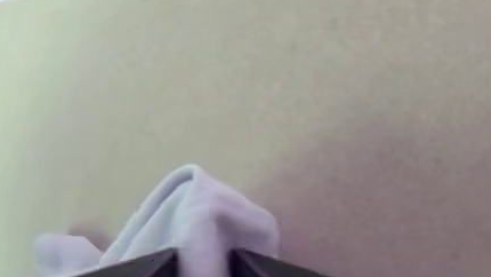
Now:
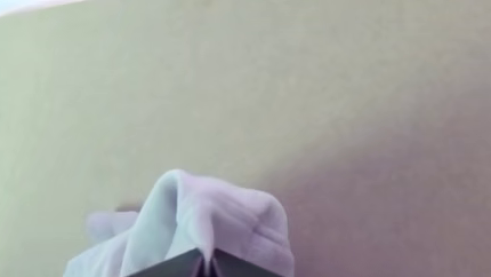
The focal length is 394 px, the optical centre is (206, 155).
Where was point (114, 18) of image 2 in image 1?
[88, 8]
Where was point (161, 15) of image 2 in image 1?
[134, 3]
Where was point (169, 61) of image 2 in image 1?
[137, 56]
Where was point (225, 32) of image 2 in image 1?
[200, 23]
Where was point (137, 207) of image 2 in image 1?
[93, 226]
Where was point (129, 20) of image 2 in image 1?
[102, 9]
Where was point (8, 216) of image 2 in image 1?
out of view
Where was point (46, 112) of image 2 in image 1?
[16, 110]
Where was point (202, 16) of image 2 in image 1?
[176, 4]
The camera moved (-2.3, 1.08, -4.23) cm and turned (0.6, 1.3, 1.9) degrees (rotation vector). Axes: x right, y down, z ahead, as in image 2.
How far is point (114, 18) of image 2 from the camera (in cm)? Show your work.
Match in image 1: (88, 8)
Lens distortion: too large to triangulate
Depth ≈ 32.9 cm
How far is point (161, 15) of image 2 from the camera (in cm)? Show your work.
Match in image 1: (134, 3)
Lens distortion: too large to triangulate
Depth ≈ 29.1 cm
